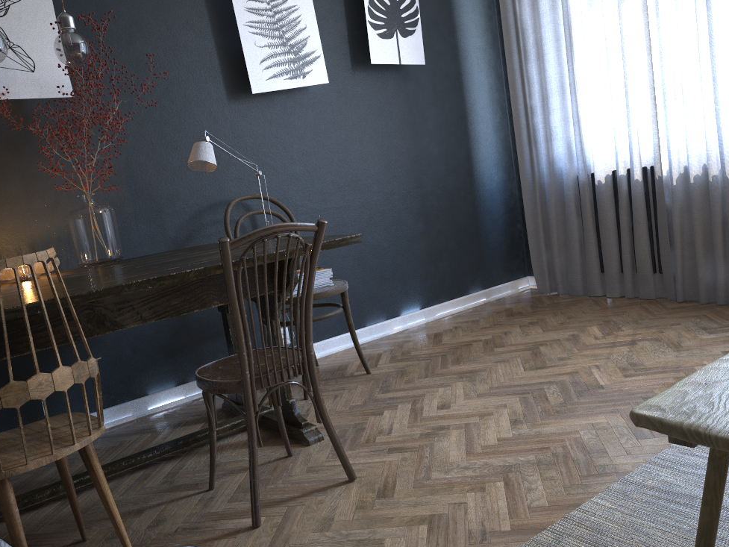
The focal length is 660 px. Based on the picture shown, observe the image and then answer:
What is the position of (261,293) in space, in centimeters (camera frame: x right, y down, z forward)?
(-36, 7, 228)

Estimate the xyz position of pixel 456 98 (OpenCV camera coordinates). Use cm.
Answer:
(58, -110, 420)

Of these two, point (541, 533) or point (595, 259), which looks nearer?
point (541, 533)

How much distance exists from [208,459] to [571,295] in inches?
105

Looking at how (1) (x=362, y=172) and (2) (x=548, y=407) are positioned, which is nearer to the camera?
(2) (x=548, y=407)

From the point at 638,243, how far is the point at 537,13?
150cm

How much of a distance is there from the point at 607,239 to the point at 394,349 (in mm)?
1440

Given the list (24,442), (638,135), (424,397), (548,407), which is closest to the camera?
(24,442)

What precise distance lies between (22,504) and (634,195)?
3.24 metres

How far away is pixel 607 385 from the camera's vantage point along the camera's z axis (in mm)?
2505

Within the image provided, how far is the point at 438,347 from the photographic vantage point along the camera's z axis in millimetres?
3419

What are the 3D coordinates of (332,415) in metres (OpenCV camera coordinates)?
(-0.13, 0.57, 2.64)

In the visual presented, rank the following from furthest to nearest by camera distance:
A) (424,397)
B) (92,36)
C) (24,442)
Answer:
(92,36) → (424,397) → (24,442)

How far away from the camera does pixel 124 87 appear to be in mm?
2977

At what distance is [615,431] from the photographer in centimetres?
209

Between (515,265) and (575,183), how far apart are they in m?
0.77

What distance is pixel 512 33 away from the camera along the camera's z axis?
413 centimetres

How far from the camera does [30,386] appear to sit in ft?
4.92

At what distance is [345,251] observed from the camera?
372cm

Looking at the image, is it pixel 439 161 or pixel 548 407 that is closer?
pixel 548 407

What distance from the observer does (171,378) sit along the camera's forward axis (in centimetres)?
312

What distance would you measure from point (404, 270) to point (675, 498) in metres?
2.46

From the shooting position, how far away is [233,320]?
177 centimetres
